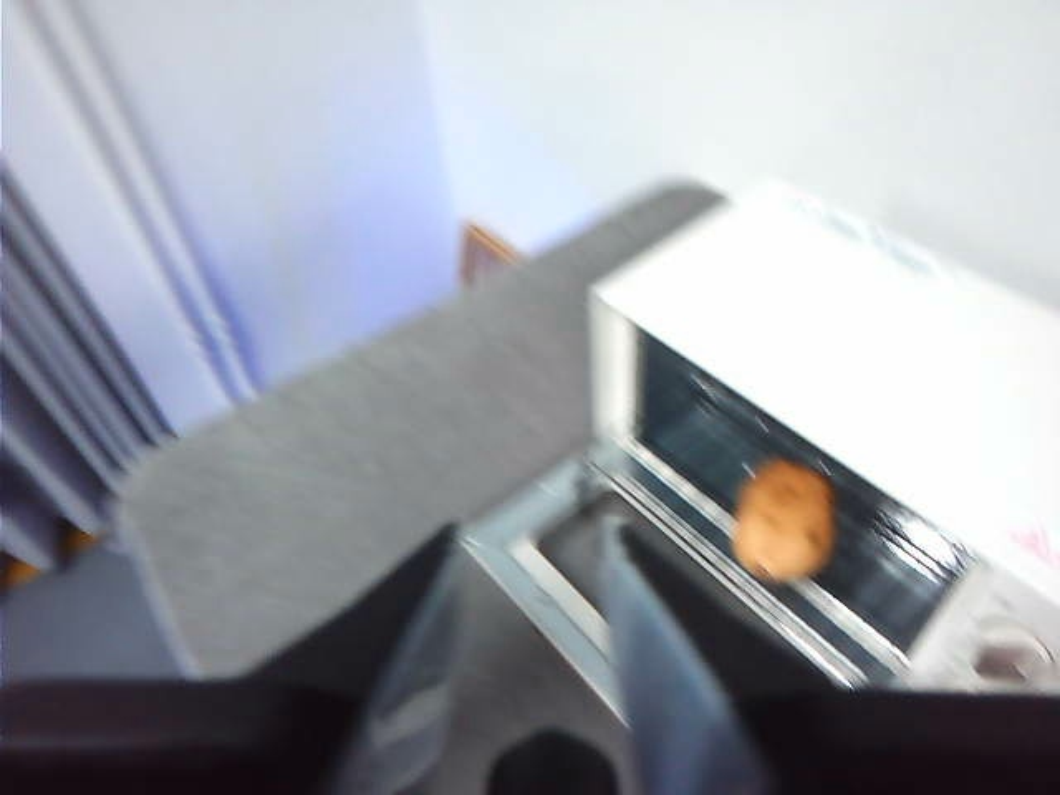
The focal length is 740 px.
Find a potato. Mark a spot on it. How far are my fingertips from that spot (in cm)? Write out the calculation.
Where the fingertips would meet: pixel (542, 539), depth ≈ 13.4 cm
Potato: pixel (784, 519), depth ≈ 48.1 cm
Ahead = object depth - fingertip depth = 48.1 - 13.4 = 34.7 cm
Right of the fingertips ≈ 15.5 cm
Down from the fingertips ≈ 5.4 cm
Straight-line distance = √(ahead² + right² + down²) = √(34.7² + 15.5² + 5.4²) = 38.4 cm
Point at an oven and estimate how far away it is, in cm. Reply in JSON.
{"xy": [860, 332], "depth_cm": 50.1}
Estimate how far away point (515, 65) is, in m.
1.056
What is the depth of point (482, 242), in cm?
139.7
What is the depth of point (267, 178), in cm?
117.3
